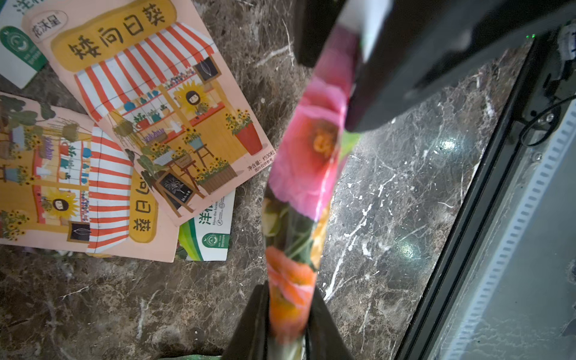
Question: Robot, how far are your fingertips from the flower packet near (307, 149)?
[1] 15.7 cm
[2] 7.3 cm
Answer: 2

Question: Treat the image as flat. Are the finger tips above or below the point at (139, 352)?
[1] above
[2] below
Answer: 1

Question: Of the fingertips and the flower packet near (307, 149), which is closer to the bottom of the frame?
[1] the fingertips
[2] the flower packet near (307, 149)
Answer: 1

